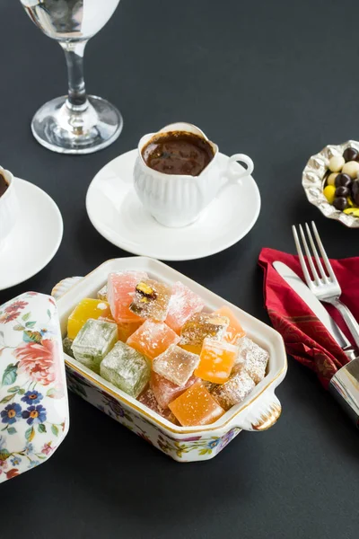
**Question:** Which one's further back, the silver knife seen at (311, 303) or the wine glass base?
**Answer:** wine glass base

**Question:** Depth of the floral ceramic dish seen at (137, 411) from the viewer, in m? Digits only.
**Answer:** 0.572

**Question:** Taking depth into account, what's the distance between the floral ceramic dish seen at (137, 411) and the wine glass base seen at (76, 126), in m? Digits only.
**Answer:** 0.322

